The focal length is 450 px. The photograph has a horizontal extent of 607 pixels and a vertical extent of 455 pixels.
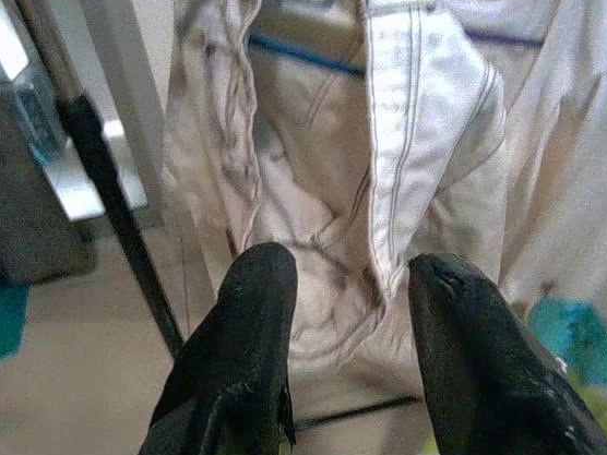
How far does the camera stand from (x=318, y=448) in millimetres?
857

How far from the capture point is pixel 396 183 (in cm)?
30.4

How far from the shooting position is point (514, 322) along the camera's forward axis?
6.9cm

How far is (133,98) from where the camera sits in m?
0.97

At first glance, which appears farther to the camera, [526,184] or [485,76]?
[526,184]

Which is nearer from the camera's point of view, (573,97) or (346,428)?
(573,97)

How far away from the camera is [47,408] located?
93.8 centimetres

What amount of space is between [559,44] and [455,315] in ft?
1.31

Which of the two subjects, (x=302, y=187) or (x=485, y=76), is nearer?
(x=485, y=76)

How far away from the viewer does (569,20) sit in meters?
0.36

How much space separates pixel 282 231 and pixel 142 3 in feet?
1.77

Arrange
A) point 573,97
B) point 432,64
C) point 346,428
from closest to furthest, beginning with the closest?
point 432,64 → point 573,97 → point 346,428

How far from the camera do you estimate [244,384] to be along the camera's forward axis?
0.07m

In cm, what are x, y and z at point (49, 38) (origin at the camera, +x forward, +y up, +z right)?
(32.2, 13.5, -18.1)

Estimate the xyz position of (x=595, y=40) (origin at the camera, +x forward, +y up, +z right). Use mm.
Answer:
(363, 156, 244)

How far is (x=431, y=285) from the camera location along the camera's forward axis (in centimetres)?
8.5

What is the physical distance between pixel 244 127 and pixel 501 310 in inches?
12.84

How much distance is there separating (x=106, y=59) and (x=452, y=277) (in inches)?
41.42

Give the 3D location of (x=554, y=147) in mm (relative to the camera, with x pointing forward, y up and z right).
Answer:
(425, 78, 245)

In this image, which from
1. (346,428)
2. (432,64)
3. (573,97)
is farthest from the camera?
(346,428)

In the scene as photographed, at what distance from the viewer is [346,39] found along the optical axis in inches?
11.95

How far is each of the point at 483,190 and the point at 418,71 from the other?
4.42 inches

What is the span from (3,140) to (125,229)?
775 mm
